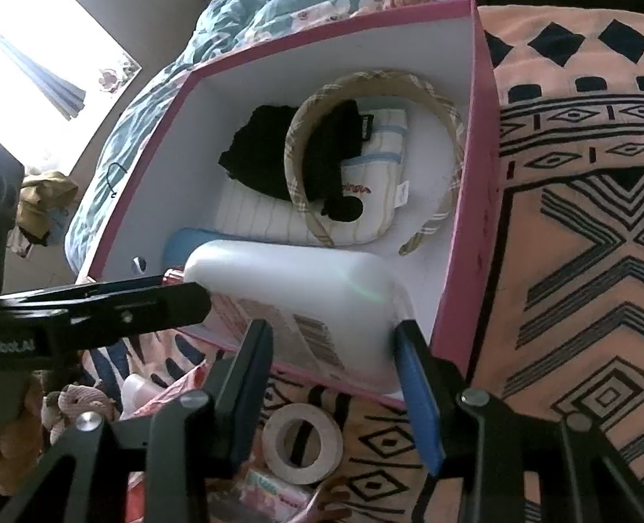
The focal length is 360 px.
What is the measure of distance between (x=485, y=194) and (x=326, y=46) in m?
0.171

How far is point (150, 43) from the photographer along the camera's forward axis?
1.905 m

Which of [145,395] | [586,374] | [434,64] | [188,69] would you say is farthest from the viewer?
[188,69]

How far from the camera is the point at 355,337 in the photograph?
11.5 centimetres

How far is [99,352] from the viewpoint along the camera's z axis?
394mm

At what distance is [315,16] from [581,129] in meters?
0.588

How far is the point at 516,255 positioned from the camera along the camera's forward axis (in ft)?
0.676

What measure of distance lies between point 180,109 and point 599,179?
0.370 m

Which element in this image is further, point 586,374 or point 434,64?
point 434,64

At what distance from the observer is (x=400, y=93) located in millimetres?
267

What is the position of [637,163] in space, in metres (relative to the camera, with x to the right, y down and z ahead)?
(0.220, -0.065, 0.175)

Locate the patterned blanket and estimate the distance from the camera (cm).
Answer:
(639,282), 15.6 cm

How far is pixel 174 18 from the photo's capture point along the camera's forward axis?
76.96 inches

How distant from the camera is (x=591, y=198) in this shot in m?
0.189

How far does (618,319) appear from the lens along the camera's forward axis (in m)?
0.158

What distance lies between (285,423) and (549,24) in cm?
43.5

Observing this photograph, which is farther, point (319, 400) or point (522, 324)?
point (319, 400)

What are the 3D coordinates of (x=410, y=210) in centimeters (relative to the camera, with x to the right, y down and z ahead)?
(6.2, -3.5, 24.7)
